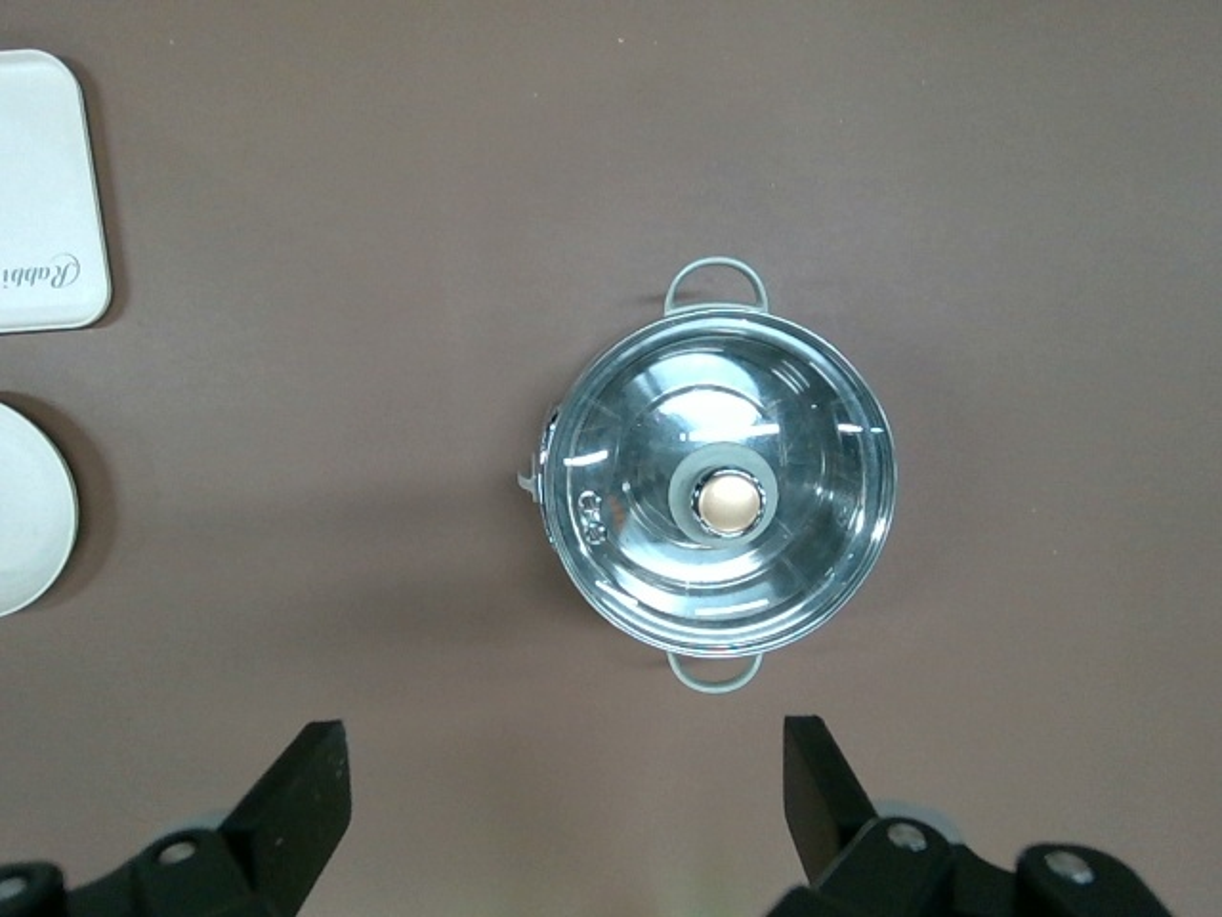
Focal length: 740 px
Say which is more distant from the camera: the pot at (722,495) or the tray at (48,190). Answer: Probably the tray.
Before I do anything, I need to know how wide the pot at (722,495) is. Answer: 24.1 cm or so.
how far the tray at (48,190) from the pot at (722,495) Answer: Somewhere around 61.2 cm.
